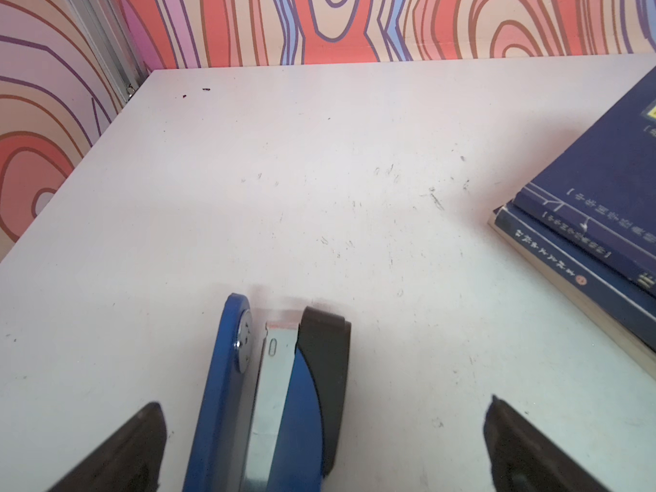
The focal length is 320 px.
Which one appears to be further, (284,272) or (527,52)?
(527,52)

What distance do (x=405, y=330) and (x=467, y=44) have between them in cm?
35.9

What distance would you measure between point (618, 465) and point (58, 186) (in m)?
0.475

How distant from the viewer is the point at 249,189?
0.255 m

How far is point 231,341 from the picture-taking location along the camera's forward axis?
0.478ft

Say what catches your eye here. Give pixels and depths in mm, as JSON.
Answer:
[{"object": "blue stapler", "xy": [257, 429], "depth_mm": 134}]

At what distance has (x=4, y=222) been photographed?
0.935 feet

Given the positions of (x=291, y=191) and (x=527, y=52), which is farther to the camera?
(x=527, y=52)

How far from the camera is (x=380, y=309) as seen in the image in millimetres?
188

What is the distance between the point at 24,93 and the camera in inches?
11.80

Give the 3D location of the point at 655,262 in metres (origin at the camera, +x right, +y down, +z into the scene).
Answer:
(0.141, 0.007, 0.143)

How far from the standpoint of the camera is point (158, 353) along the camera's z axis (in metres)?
0.180

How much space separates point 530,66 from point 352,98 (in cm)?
19.5

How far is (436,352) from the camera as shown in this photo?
172 millimetres

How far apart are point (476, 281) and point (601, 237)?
0.204 ft

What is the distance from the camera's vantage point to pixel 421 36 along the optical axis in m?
0.381

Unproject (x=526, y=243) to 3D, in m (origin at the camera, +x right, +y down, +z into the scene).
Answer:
(0.107, -0.001, 0.178)

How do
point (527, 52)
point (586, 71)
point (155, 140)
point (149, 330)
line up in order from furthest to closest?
point (527, 52)
point (586, 71)
point (155, 140)
point (149, 330)
